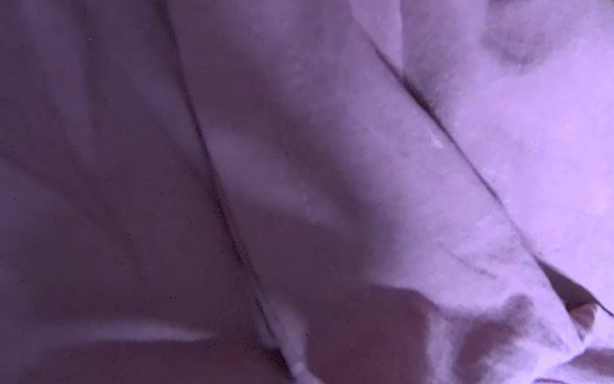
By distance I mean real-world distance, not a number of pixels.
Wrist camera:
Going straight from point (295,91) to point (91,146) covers 0.040 meters.
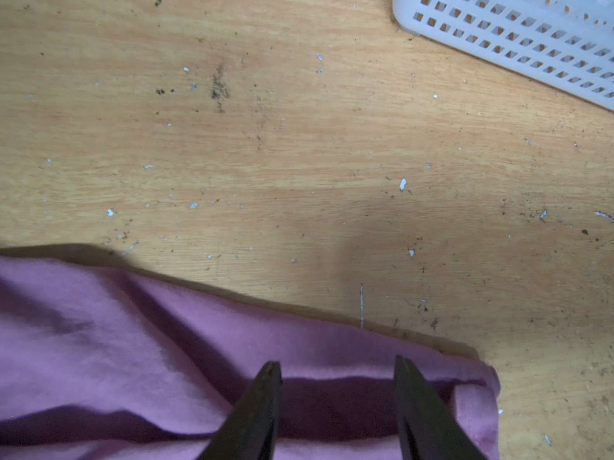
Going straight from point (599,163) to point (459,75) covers 0.132 meters.
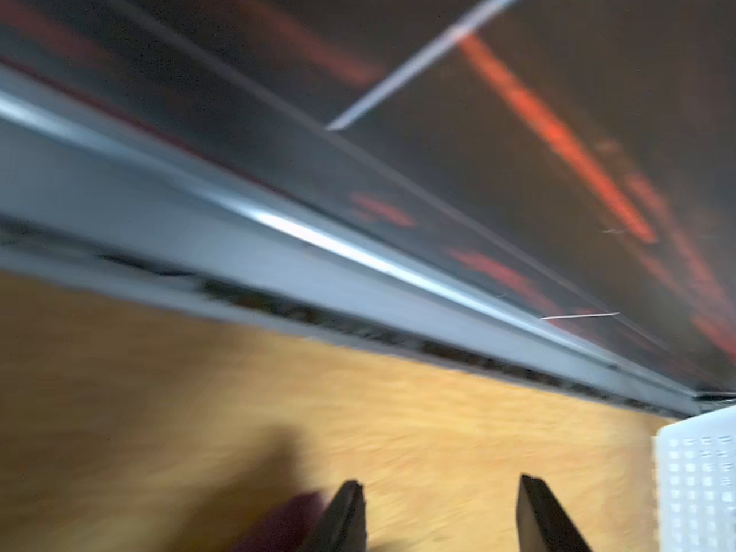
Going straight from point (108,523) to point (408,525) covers 0.101 meters.
